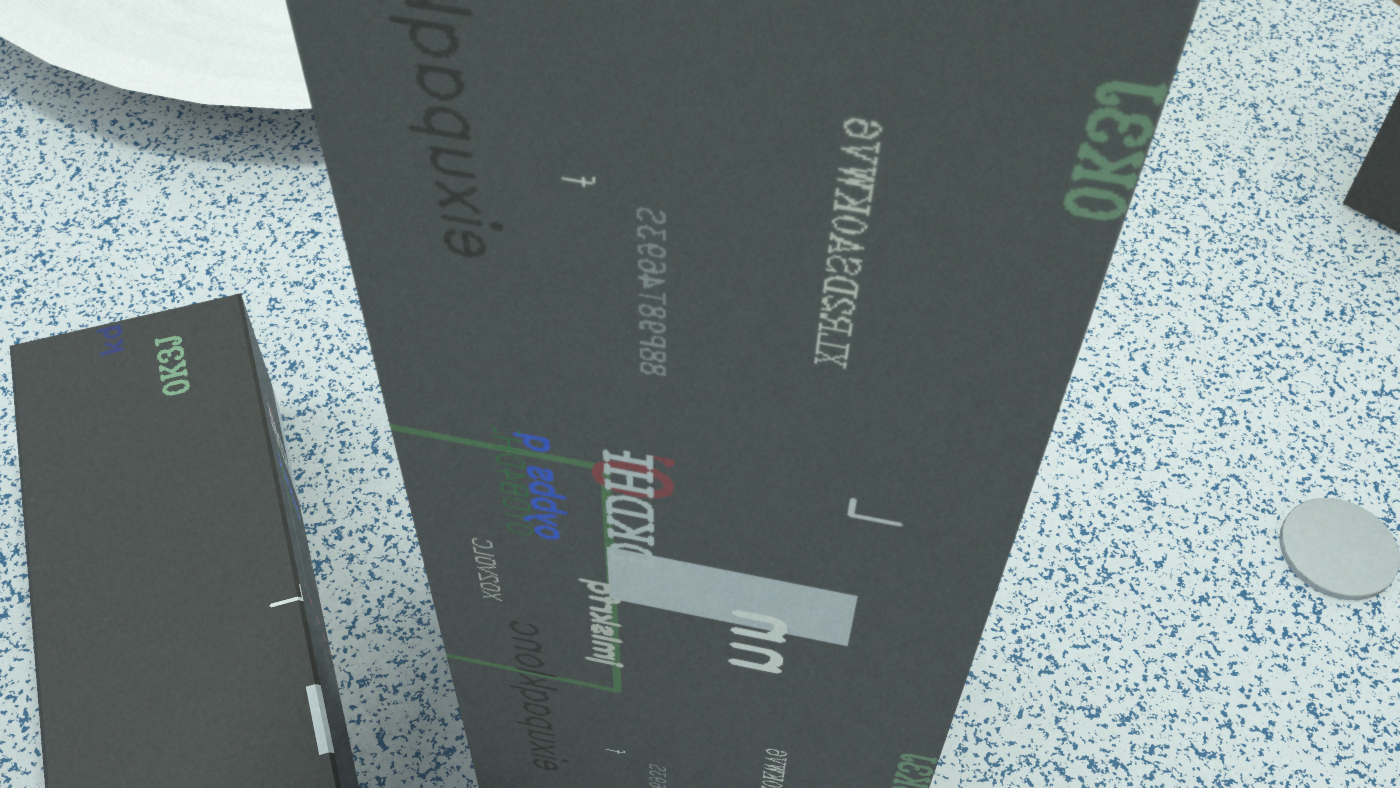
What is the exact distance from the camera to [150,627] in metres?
0.263

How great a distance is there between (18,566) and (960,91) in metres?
0.262

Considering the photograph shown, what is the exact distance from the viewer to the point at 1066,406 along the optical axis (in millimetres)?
346

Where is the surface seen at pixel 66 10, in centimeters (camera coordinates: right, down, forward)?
(-16.7, -10.1, 40.1)

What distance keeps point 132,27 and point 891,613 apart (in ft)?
0.998

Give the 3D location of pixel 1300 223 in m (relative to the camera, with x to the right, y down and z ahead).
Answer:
(0.151, -0.043, 0.382)

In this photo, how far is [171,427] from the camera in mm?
289

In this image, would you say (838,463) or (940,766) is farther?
(940,766)

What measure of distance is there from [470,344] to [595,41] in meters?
0.046

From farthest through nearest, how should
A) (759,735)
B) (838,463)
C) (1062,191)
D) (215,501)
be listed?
(215,501) → (759,735) → (838,463) → (1062,191)

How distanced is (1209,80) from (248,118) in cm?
25.8

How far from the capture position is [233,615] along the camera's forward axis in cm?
26.5

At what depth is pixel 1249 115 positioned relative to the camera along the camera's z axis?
1.333 feet

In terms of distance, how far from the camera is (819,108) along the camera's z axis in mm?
123

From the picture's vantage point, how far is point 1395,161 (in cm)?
36.8

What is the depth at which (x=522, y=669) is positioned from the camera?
0.217m

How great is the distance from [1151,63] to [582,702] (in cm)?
13.9

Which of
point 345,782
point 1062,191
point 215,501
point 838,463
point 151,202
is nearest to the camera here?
point 1062,191

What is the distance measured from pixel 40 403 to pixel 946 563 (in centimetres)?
19.7

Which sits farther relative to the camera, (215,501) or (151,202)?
(151,202)

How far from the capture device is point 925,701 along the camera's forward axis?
7.83 inches

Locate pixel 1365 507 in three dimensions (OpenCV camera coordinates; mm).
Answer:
(145, 25, 331)
